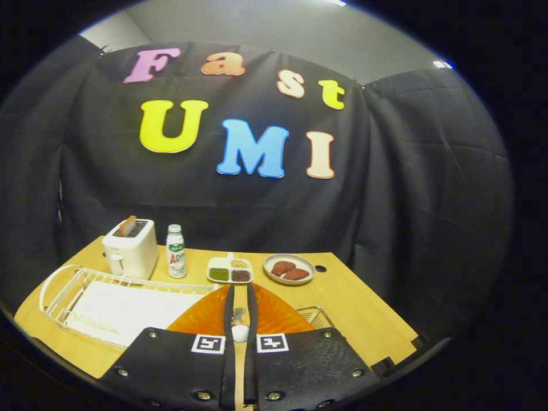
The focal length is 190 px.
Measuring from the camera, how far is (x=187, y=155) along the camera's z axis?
0.739 metres

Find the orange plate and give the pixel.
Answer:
(273, 317)

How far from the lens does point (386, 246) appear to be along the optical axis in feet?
2.947

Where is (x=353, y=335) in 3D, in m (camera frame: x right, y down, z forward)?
(0.221, 0.366, 0.326)

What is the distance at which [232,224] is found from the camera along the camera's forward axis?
869 millimetres

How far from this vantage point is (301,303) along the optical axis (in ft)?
1.536

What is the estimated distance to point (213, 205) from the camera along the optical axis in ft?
2.692

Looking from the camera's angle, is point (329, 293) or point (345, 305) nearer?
point (345, 305)

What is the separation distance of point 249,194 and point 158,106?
0.680 meters

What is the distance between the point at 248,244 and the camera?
0.912 meters

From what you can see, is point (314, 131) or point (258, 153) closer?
point (258, 153)

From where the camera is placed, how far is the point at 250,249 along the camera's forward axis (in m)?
0.919

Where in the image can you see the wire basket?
[314,315]

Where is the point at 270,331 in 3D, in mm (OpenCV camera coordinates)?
(1, 71, 72)

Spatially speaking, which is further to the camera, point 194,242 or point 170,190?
point 194,242

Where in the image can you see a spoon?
(239, 326)

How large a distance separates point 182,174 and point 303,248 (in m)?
0.753

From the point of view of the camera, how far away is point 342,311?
432 mm

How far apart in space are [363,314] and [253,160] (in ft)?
2.736

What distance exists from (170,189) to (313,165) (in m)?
0.725
